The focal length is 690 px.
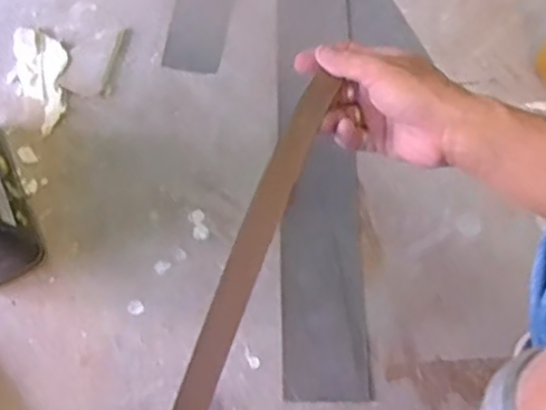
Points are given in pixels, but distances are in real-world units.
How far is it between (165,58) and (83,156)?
140 millimetres

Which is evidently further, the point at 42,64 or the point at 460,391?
the point at 42,64

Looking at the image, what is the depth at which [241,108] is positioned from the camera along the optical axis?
71.9cm

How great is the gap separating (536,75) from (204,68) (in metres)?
0.35

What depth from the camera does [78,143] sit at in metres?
0.71

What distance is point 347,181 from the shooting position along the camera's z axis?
671mm

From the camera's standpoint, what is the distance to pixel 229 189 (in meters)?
0.69

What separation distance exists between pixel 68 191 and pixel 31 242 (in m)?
0.08

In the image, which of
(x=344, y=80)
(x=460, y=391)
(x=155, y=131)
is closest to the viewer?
(x=344, y=80)

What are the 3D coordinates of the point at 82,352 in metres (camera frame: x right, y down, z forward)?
(-0.180, 0.139, 0.658)

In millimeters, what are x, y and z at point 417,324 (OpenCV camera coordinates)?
(133, 110, 651)

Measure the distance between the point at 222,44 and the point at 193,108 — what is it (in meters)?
0.08

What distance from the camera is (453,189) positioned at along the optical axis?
2.211 ft

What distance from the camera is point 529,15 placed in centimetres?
73.7

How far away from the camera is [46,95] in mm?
724

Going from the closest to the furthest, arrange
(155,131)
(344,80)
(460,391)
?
1. (344,80)
2. (460,391)
3. (155,131)

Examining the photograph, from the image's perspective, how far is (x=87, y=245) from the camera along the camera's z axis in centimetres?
68.5

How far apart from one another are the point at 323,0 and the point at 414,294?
329mm

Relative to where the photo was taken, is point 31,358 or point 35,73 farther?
point 35,73

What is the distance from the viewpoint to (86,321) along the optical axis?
0.67m

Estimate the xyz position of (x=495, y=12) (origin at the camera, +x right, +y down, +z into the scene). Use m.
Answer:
(0.239, -0.207, 0.735)

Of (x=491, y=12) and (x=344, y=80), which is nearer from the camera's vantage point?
(x=344, y=80)
